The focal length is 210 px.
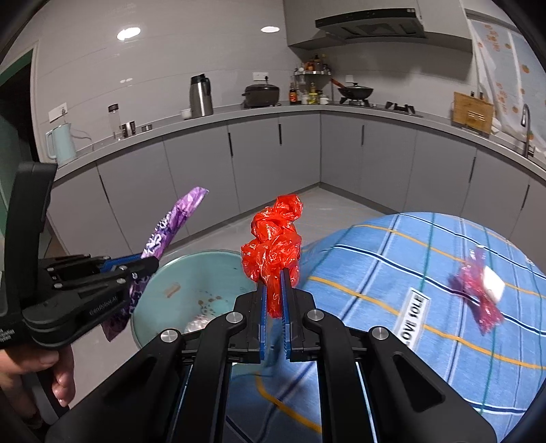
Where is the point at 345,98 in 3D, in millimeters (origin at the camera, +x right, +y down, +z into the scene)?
(643, -1072, 1505)

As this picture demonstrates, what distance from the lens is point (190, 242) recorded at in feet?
4.409

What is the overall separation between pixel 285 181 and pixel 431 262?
1.435 metres

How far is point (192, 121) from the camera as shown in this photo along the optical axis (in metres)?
0.997

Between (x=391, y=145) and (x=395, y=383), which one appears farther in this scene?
(x=391, y=145)

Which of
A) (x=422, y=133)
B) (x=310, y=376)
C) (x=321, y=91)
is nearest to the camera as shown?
(x=310, y=376)

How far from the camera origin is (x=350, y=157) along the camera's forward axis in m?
1.521

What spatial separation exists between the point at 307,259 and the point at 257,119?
1149mm

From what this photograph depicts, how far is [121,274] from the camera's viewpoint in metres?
0.132

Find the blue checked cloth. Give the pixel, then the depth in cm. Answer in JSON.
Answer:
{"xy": [427, 245], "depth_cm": 29.0}

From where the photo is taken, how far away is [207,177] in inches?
47.97

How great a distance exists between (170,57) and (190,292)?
1.736m

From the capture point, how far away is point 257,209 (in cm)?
159.2

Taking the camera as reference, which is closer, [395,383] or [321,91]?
[395,383]

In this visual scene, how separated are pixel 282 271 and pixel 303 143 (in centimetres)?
162.5

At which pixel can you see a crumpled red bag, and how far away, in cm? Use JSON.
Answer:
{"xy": [273, 245], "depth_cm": 14.0}

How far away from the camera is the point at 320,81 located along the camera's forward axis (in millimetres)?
1881

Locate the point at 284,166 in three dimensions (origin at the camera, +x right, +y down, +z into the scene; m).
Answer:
(0.109, -0.434, 1.565)

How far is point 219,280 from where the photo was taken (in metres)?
0.385
